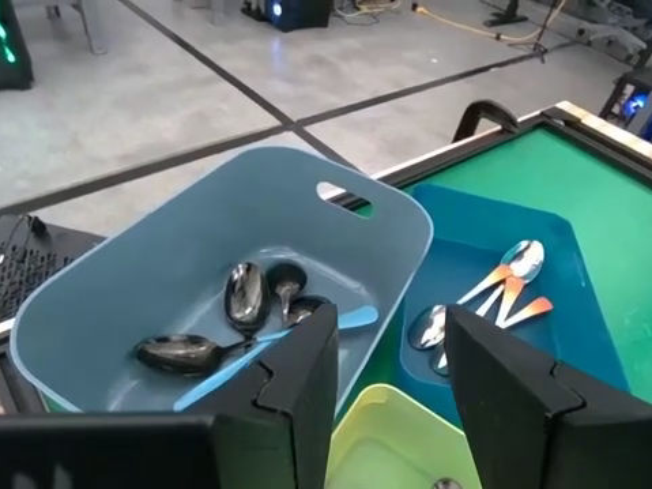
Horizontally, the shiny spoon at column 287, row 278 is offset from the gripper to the left.
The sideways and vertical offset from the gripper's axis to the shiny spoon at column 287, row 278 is 72 millimeters left and 116 millimeters down.
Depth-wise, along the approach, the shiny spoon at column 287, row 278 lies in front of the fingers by 289 millimeters.
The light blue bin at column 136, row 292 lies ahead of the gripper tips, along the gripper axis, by 194 millimeters.
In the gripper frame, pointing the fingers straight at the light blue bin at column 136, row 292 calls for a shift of 168 millimeters left and 85 millimeters down.
